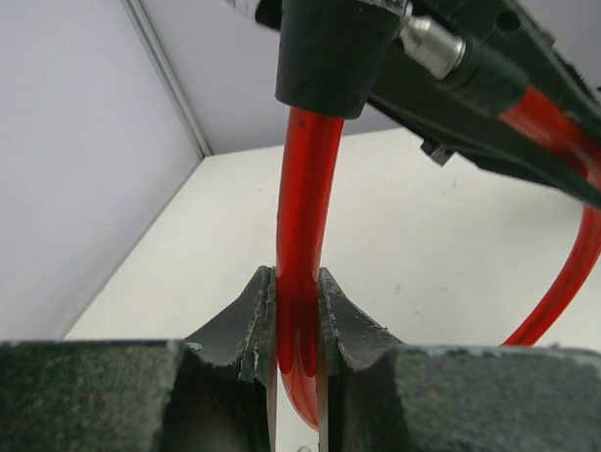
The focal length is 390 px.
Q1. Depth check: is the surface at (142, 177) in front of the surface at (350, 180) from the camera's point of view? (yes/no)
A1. No

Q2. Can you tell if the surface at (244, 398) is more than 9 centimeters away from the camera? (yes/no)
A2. No

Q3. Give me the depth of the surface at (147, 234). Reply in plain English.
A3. It's about 70.7 centimeters away.

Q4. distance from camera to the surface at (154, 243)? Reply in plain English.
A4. Estimated at 67.5 centimeters.

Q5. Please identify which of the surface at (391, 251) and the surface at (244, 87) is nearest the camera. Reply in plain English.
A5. The surface at (391, 251), I think.

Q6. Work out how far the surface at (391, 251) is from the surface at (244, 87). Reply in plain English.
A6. My estimate is 51.1 centimeters.

